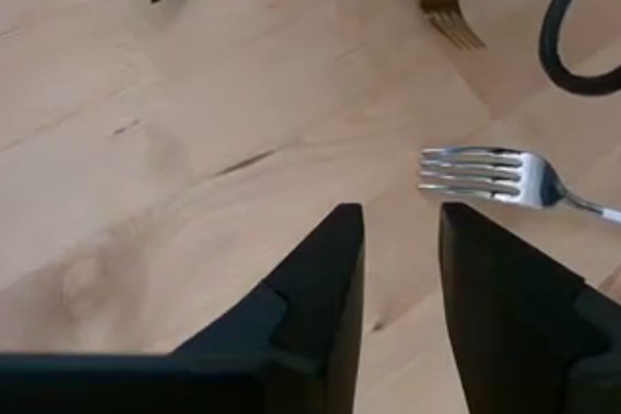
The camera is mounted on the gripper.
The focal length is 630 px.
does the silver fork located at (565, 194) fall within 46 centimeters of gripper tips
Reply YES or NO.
YES.
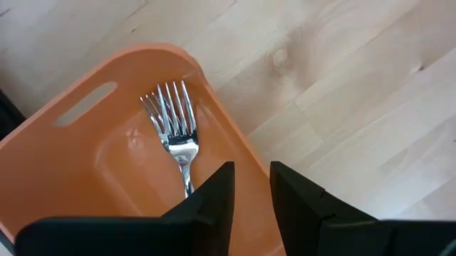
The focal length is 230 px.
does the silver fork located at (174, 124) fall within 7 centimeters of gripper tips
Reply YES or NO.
NO.
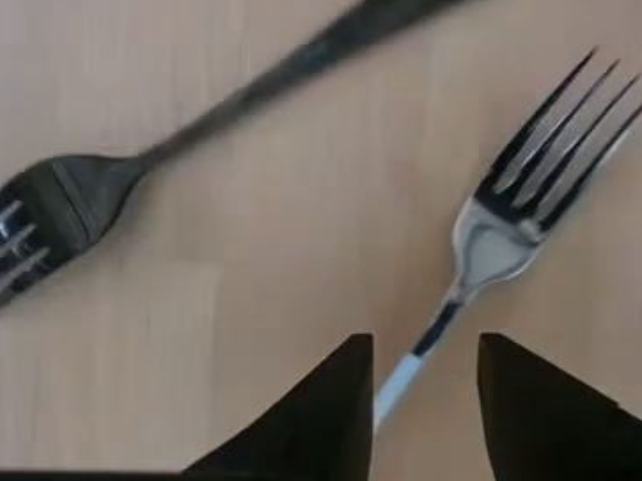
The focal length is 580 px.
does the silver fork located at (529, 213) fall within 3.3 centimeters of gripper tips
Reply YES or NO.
NO.
